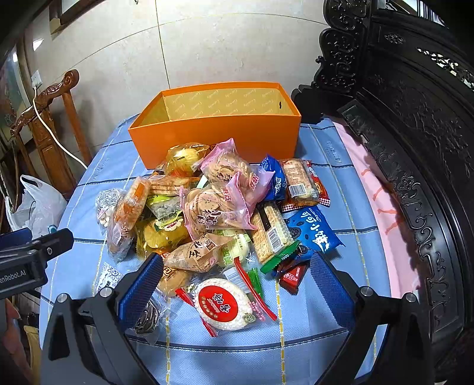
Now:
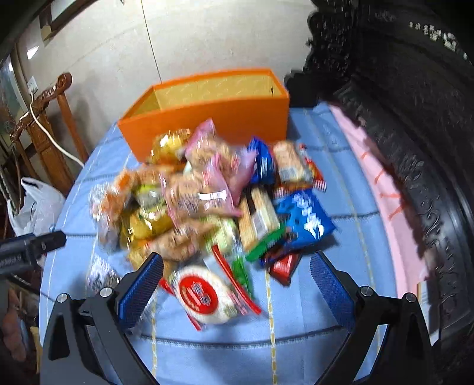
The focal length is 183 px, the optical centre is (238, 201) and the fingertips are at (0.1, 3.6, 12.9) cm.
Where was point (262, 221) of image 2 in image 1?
[277, 236]
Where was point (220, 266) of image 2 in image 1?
[241, 278]
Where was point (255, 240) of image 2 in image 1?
[271, 254]
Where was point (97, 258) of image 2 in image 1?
[106, 265]
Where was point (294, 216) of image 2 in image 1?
[304, 231]
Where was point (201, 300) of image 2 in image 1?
[221, 308]
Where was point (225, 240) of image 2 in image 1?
[240, 252]
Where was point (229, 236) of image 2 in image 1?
[245, 248]
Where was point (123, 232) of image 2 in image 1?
[138, 242]
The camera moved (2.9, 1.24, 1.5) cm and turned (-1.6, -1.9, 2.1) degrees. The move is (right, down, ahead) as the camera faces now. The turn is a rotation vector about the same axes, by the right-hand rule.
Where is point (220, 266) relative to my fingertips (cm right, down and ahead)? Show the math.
Same point in image 1: (241, 278)
Lens distortion: small
Without the rotation = (241, 278) rotated by (1.6, 1.9, -2.1) degrees = (250, 272)
Disparity in x = 250 − 220 = 30 px
Pixels from centre = 250 − 238 = 12 px
Depth = (focal length × move right − pixels from centre × move ahead) / disparity = (183 × 2.9 − 12 × 1.5) / 30 = (530.7 − 18) / 30 = 512.7 / 30 = 17.1 cm
Right of the camera ≈ -1.7 cm
Down from the camera ≈ 6.4 cm
Offset = (right, down, depth) − fingertips = (-1.7, 6.4, 17.1) − (0.1, 3.6, 12.9) = (-1.8, 2.8, 4.2) cm
Would closing now pinch that exact spot? no
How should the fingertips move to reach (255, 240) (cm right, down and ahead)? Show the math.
Same point in image 1: (271, 254)
Lens distortion: small
Without the rotation = (271, 254) rotated by (1.6, 1.9, -2.1) degrees = (279, 247)
Disparity in x = 279 − 255 = 24 px
Pixels from centre = 279 − 238 = 41 px
Depth = (focal length × move right − pixels from centre × move ahead) / disparity = (183 × 2.9 − 41 × 1.5) / 24 = (530.7 − 61.5) / 24 = 469.2 / 24 = 19.6 cm
Right of the camera = (x − centre x) × depth / focal length = (255 − 238) × 19.6 / 183 = 1.8 cm
Down from the camera = (y − centre y) × depth / focal length = (240 − 201) × 19.6 / 183 = 4.2 cm
Offset = (right, down, depth) − fingertips = (1.8, 4.2, 19.6) − (0.1, 3.6, 12.9) = (1.7, 0.6, 6.7) cm
Would closing now pinch that exact spot? no
